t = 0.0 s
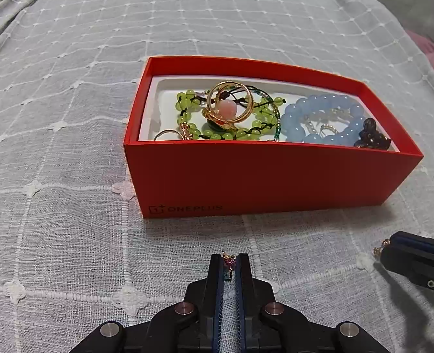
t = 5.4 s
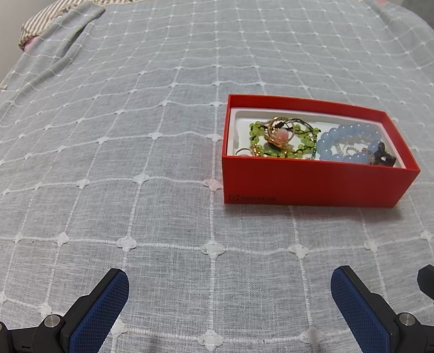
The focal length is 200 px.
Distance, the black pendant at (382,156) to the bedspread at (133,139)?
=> 25.4 centimeters.
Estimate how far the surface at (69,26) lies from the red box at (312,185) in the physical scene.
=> 77.8 centimeters.
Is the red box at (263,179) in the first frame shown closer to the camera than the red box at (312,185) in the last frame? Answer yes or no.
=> Yes.
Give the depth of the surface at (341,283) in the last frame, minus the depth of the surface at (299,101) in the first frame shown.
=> -4.9 centimeters.
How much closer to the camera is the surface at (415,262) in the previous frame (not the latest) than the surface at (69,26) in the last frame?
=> 41.0 centimeters.
